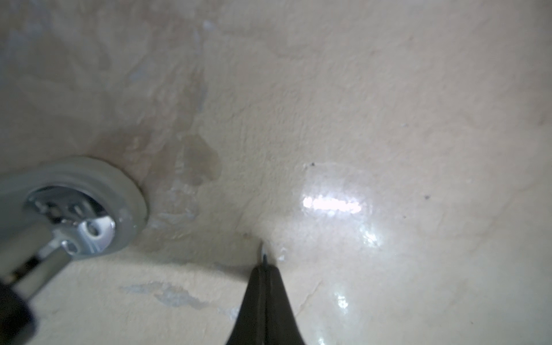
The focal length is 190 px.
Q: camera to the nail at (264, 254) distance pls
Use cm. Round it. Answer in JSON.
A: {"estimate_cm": 9}
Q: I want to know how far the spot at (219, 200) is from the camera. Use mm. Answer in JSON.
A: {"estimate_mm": 77}
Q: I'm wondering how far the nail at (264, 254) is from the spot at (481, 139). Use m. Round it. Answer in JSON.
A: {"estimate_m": 0.10}
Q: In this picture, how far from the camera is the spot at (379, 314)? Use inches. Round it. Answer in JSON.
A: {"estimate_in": 4}
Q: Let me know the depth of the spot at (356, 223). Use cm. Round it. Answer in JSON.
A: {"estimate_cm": 9}
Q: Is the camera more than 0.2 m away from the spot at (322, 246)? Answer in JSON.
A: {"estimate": false}
